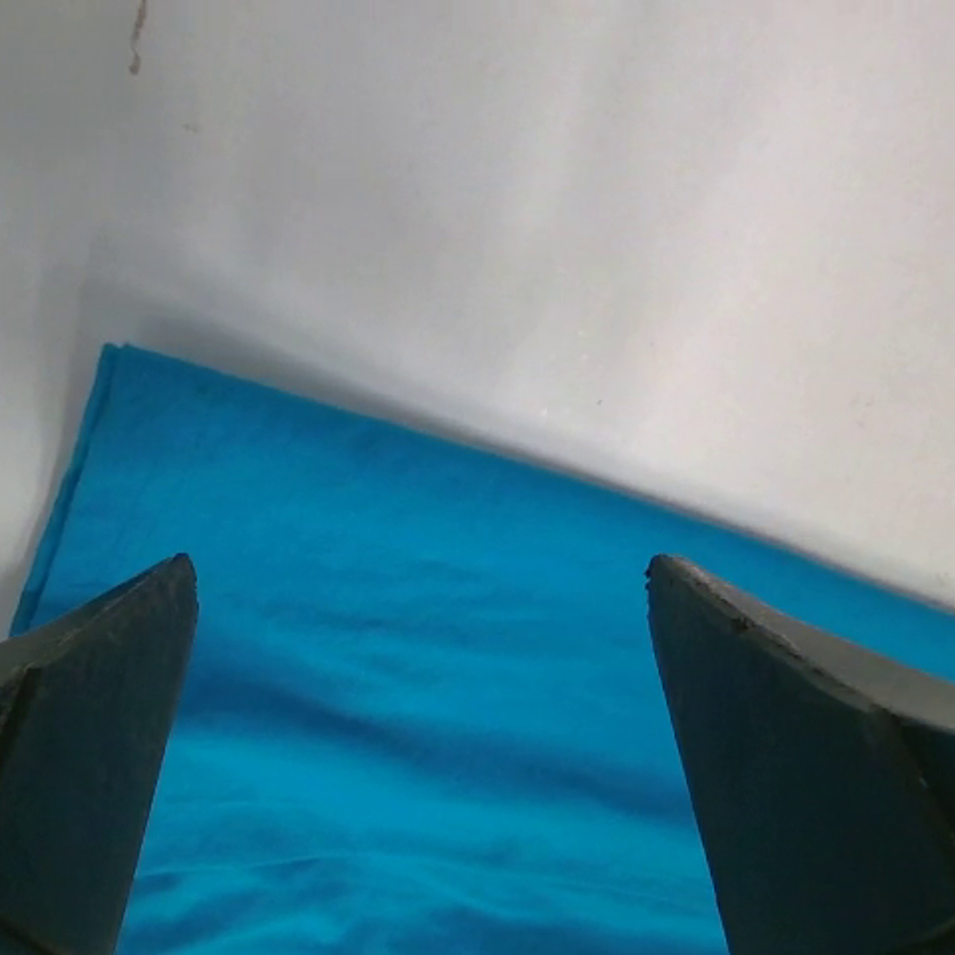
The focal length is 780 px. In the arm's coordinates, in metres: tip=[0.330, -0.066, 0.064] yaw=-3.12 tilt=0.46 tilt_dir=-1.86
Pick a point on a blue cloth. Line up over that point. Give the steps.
Blue cloth: pixel (422, 761)
Going straight down, the gripper lands at: (385, 447)
Error right in the image ≈ 0.008 m
Error up in the image ≈ -0.100 m
Image right, in the arm's axes = (cos(yaw), sin(yaw)) = (cos(-3.12), sin(-3.12)) = (-1.000, -0.022)
Image up, in the arm's axes = (-sin(yaw), cos(yaw)) = (0.022, -1.000)
Move = error right * image right + error up * image up = 0.008 * (-1.000, -0.022) + (-0.100) * (0.022, -1.000) = (-0.010, 0.100) m
Goal = tip + move = (0.330, -0.066) + (-0.010, 0.100) = (0.320, 0.034) m
Distance to move = sqrt((-0.010)^2 + 0.100^2) = 0.100 m
Lined up already (within 0.02 m)? 0.100 >= 0.02, so no
